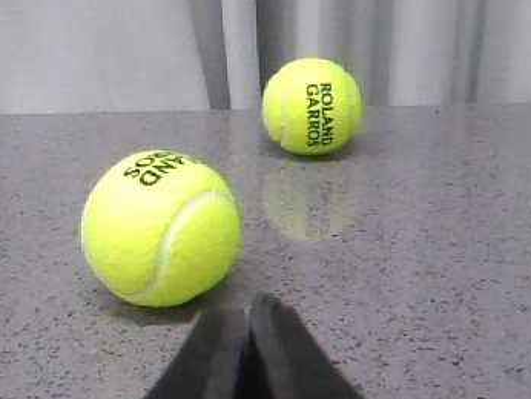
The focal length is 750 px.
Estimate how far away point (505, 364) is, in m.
0.29
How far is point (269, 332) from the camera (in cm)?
10.7
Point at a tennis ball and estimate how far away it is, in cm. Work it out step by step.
Pixel: (160, 220)
Opposite edges: (89, 265), (230, 188)
Size in pixels = √((230 − 89)² + (265 − 188)²) = 161 px
Real size ≈ 6.8 cm
Distance = focal length × real size ÷ size in pixels = 750 × 6.8 ÷ 161 = 31.7 cm
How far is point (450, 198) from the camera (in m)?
0.45
